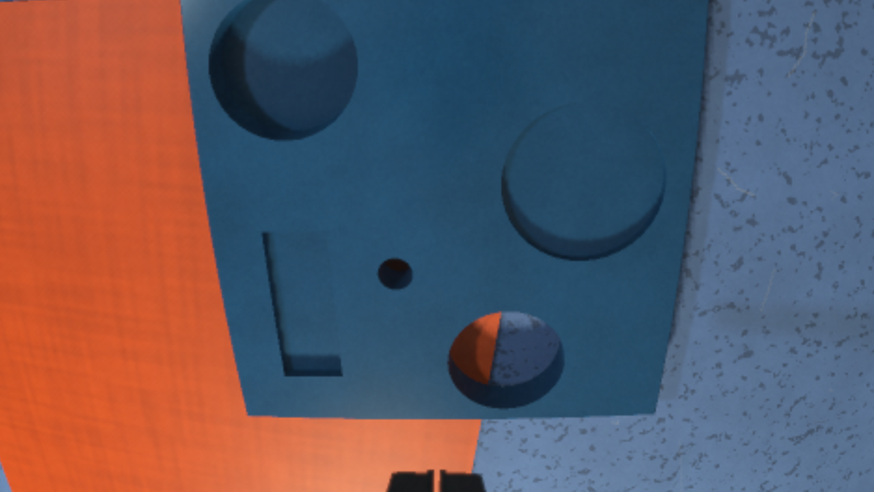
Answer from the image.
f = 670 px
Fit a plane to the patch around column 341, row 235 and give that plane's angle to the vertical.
90 deg.

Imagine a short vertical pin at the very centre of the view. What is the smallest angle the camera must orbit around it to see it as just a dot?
25 deg.

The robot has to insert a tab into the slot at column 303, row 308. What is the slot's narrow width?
2 cm.

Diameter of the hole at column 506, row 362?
4 cm.

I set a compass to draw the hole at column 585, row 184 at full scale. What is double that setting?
5 cm.

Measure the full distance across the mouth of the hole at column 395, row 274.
1 cm.

